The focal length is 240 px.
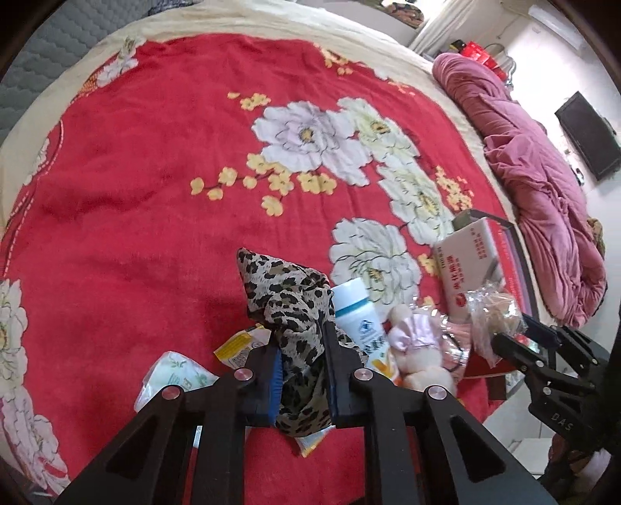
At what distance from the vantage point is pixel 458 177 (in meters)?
0.394

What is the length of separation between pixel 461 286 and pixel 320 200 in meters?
0.190

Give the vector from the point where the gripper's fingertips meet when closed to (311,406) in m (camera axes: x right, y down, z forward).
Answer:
(0.002, 0.027, -0.038)

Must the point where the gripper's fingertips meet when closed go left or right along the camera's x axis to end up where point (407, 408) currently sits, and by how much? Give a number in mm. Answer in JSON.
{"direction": "right", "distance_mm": 32}

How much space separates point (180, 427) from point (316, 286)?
9.1cm

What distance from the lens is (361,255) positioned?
232mm

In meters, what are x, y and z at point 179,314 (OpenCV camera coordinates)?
(-0.093, 0.035, 0.155)

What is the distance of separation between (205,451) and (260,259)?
9.9 centimetres

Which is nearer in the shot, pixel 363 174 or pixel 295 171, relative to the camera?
pixel 295 171

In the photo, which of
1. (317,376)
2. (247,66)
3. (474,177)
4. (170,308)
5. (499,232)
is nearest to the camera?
(317,376)

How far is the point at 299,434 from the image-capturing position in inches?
3.74

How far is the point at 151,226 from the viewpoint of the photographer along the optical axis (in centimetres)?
17.0

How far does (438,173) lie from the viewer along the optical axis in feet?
1.208

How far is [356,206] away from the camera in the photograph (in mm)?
254

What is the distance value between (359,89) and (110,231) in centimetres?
47.6

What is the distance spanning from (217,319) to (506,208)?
73.6 centimetres

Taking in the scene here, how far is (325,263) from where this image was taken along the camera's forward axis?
21.7 cm

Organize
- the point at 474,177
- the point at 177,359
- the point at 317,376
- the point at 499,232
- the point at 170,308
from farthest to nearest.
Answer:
the point at 474,177 → the point at 499,232 → the point at 170,308 → the point at 177,359 → the point at 317,376

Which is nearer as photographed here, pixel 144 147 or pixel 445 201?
pixel 144 147

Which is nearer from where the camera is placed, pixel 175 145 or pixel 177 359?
pixel 177 359

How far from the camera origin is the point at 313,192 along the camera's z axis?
243mm

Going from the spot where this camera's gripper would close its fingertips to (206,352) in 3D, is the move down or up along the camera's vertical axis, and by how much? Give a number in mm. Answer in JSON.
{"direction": "down", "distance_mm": 27}

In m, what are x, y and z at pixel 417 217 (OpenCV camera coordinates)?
(0.143, -0.063, 0.282)

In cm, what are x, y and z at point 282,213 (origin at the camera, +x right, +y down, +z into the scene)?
(-2.2, -4.9, 22.0)

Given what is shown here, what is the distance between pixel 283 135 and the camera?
0.266 meters

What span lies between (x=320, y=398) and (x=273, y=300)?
50mm

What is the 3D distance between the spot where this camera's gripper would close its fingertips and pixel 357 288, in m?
0.061
